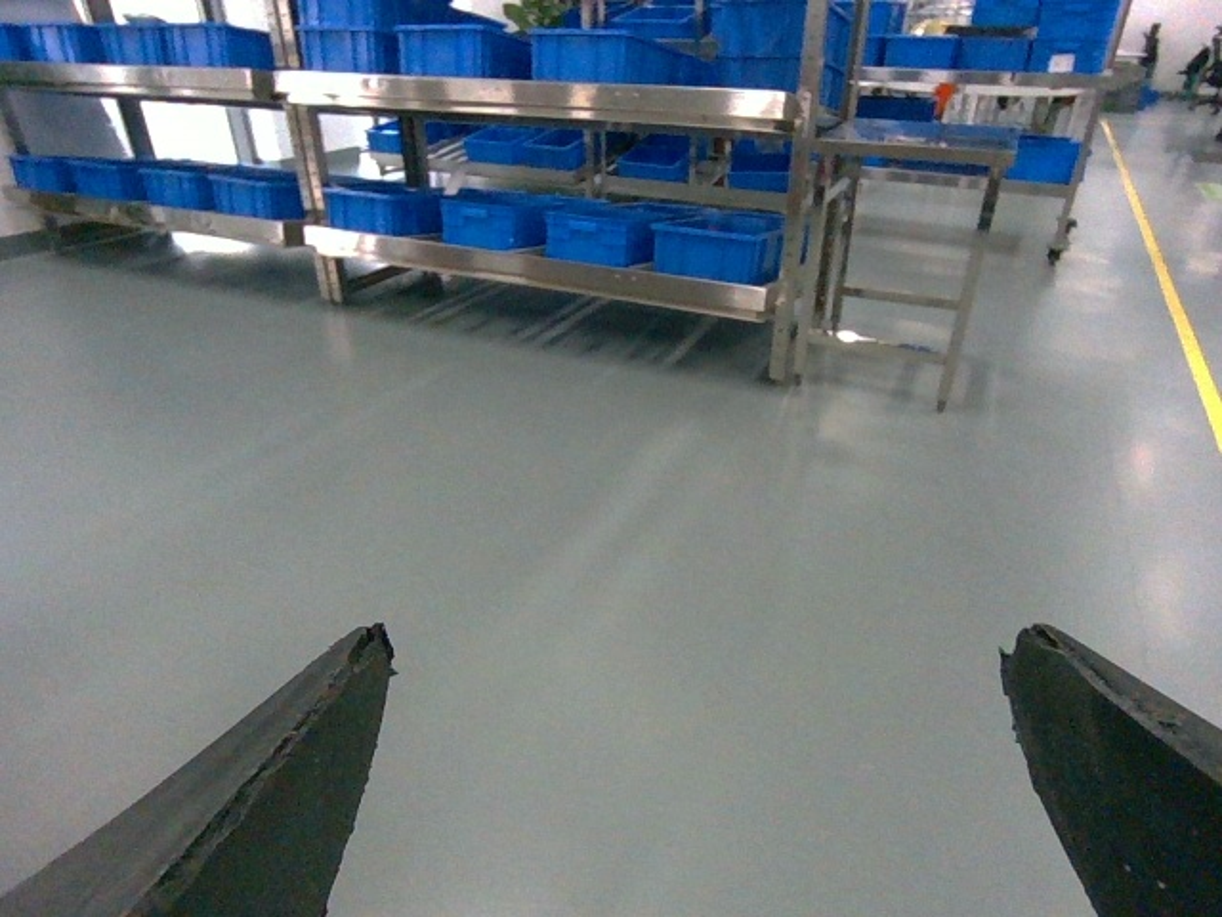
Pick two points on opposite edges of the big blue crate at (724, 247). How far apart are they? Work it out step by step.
Actual size ≈ 40.0 cm
Edge pixels: (654, 244), (780, 250)
Apparent size = √((780 − 654)² + (250 − 244)²) = 126 px
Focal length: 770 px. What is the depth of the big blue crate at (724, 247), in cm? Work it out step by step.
Distance from the camera = focal length × actual size ÷ apparent size = 770 × 40.0 ÷ 126 = 244.4 cm
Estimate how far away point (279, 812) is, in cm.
7.2
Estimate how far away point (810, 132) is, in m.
2.174
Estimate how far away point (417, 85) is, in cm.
255.1
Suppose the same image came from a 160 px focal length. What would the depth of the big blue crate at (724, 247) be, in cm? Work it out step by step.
Distance from the camera = focal length × actual size ÷ apparent size = 160 × 40.0 ÷ 126 = 50.8 cm
